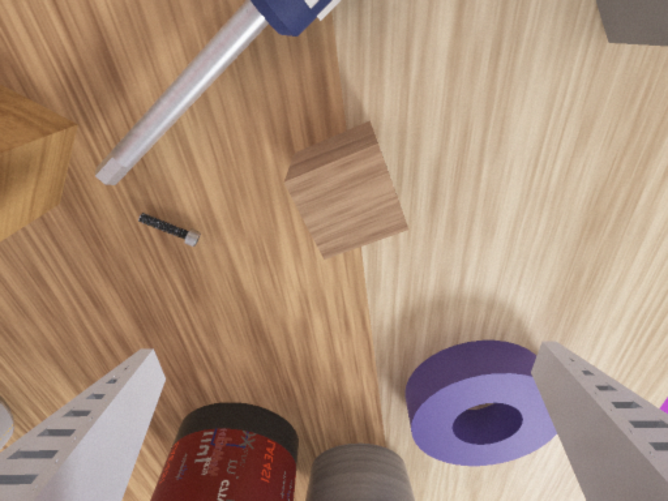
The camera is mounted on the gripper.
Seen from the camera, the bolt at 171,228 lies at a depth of 5in.
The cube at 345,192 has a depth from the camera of 4in.
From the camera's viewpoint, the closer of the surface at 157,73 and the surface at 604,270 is the surface at 157,73.
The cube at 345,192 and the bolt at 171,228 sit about 3in from each other.
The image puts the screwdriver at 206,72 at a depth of 4in.
